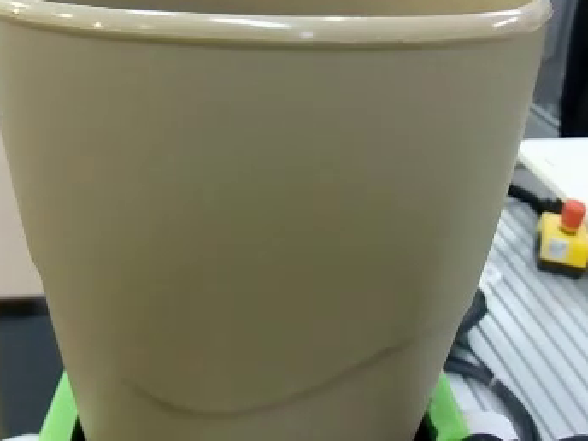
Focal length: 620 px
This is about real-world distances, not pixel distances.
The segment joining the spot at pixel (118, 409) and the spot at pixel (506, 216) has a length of 96.8 centimetres.
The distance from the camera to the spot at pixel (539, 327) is 75.9 centimetres.
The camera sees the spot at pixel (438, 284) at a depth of 7.8 centimetres.
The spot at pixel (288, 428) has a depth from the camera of 8.4 centimetres.
